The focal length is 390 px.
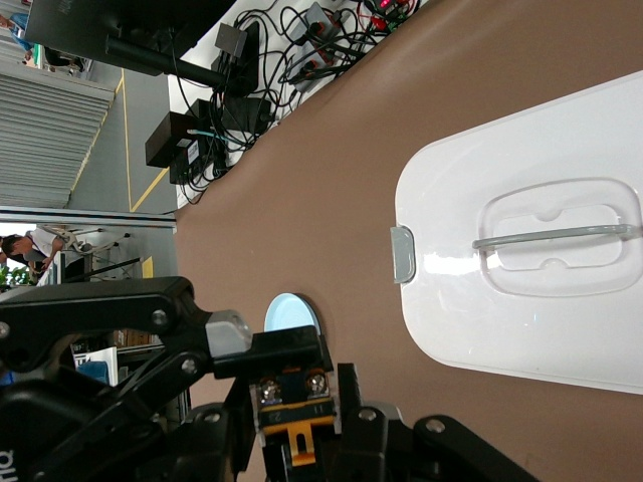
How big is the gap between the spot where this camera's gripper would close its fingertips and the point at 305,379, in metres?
0.038

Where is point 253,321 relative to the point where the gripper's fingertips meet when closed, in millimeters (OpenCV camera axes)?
(-163, 136, 799)

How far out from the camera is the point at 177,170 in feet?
4.066

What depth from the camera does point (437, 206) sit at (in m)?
0.413

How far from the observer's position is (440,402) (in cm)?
57.2

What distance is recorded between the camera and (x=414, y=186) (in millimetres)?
436

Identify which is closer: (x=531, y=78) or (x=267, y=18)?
(x=531, y=78)

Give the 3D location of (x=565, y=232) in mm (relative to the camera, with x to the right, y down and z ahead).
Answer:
(181, -8, 289)

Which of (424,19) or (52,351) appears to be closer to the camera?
(52,351)

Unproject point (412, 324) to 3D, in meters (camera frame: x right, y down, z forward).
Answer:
(0.099, 0.092, 0.434)

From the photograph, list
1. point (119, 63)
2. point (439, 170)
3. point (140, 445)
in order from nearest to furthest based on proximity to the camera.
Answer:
point (140, 445), point (439, 170), point (119, 63)

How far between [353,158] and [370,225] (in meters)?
0.133

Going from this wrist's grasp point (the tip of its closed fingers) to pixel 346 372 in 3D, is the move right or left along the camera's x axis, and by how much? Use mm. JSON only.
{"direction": "right", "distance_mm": 19}

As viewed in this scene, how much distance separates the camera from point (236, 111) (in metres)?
1.011

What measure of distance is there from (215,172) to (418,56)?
0.674m

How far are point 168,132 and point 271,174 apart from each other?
418mm

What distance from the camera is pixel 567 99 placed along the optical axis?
1.065 feet

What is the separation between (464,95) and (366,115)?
18.9 cm

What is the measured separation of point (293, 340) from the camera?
0.465 ft

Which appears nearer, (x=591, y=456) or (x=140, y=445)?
(x=140, y=445)

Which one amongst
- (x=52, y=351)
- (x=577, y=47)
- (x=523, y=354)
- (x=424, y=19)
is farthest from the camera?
(x=424, y=19)

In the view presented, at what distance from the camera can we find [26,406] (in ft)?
0.442

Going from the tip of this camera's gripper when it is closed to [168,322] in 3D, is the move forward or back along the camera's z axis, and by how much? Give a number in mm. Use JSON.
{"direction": "back", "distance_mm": 24}

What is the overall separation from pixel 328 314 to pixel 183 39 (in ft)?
2.427

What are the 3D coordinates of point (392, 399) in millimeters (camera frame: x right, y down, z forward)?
(113, 259, 639)

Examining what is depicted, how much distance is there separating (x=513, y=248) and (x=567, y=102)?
0.130m

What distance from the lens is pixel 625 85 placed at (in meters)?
0.295
